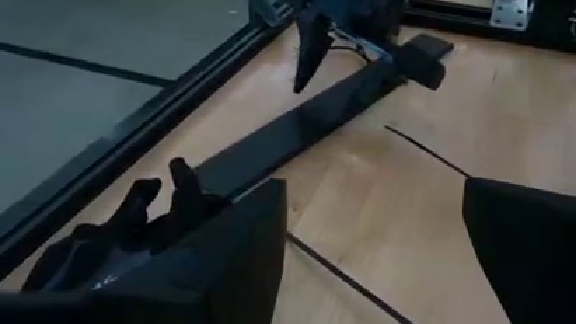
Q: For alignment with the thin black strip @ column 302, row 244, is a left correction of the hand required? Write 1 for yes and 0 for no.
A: 1
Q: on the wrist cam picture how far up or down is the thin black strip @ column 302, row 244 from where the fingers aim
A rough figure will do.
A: Down by 15 cm.
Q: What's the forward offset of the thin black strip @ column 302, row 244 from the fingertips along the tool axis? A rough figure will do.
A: 19 cm.
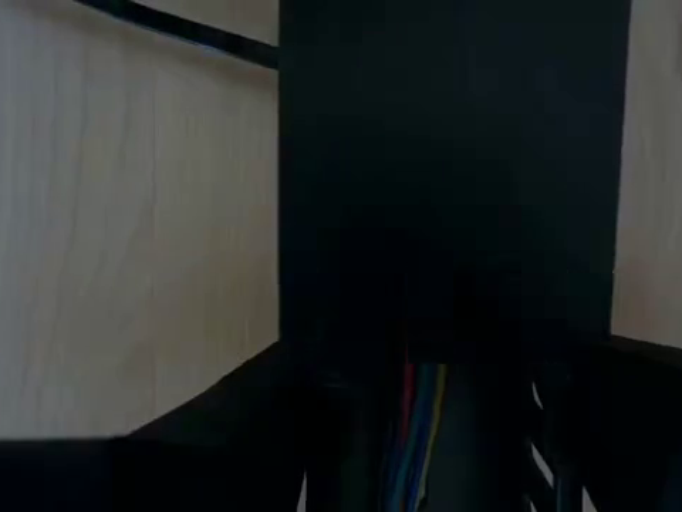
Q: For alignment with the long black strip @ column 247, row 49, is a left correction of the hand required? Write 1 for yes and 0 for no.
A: 1
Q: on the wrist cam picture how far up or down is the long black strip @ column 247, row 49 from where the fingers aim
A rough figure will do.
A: Up by 7 cm.
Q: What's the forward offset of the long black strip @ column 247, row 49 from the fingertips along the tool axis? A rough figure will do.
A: 3 cm.
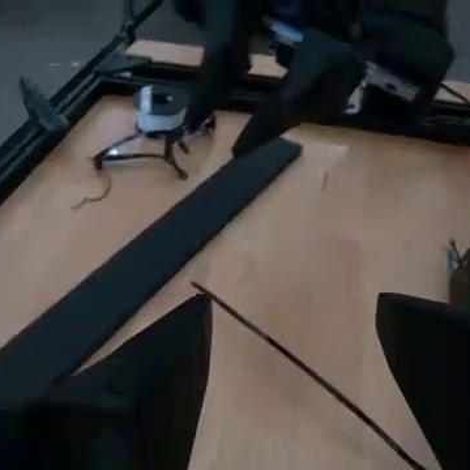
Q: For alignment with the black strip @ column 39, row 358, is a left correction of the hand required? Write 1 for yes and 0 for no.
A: 1
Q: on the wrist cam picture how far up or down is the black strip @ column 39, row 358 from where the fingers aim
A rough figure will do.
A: Down by 12 cm.
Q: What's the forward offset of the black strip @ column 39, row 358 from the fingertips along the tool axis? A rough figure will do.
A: 14 cm.
